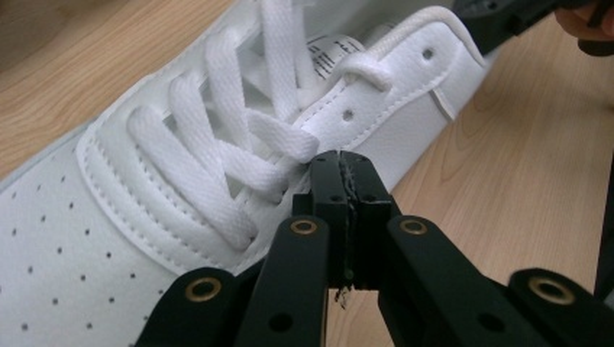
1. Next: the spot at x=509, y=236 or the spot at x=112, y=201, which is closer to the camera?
spot at x=112, y=201
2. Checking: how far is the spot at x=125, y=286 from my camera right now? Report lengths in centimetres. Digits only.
10.7
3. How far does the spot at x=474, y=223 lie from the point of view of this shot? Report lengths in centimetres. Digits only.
19.5
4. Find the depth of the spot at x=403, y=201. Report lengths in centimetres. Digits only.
18.4
